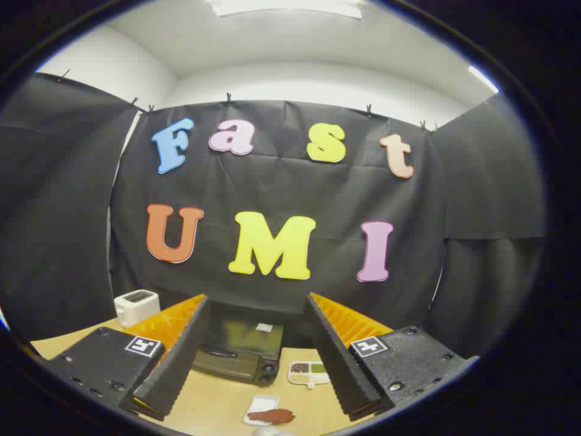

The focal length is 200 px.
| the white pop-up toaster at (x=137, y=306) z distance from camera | 19.4 in |
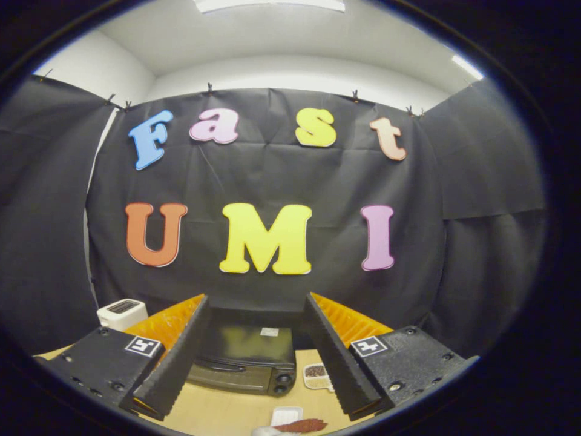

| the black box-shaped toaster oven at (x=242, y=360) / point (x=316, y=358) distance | 14.9 in |
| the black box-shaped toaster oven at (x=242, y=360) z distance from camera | 12.8 in |
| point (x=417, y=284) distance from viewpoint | 28.6 in |
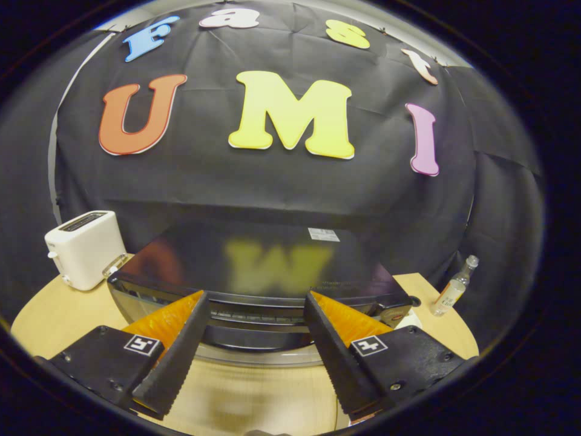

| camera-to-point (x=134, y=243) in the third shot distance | 18.0 in |
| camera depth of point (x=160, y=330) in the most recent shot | 2.7 in |
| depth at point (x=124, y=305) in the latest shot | 5.4 in |
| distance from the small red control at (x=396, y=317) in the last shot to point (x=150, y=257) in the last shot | 11.8 in |
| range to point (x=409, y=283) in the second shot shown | 28.6 in |
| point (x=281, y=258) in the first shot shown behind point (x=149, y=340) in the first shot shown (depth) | 29.8 in |
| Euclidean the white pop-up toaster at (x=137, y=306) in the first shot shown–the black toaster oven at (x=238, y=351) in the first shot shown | 17.9 in |
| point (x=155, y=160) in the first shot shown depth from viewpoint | 33.0 in |
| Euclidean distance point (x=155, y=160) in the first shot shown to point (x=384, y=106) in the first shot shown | 57.9 in |
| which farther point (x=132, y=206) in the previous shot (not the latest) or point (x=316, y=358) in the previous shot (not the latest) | point (x=132, y=206) in the previous shot (not the latest) |
